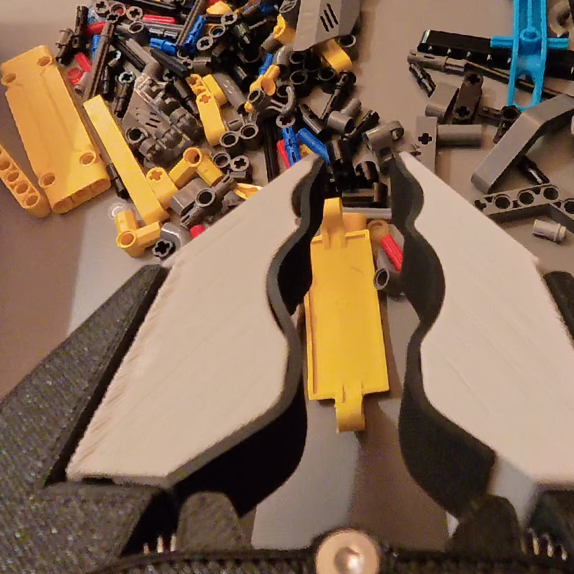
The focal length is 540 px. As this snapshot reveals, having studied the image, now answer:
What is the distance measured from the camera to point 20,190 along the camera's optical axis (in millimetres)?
222

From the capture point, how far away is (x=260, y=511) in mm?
164

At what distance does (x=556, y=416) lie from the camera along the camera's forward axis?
69 mm

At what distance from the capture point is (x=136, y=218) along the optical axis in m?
0.210

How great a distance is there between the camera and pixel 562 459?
65mm

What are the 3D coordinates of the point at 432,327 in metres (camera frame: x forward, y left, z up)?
(0.083, -0.023, -0.006)

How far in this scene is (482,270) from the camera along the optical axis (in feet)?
0.303

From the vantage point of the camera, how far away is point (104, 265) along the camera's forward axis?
8.14 inches

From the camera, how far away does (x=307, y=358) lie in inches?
6.74

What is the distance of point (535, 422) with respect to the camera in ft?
0.226
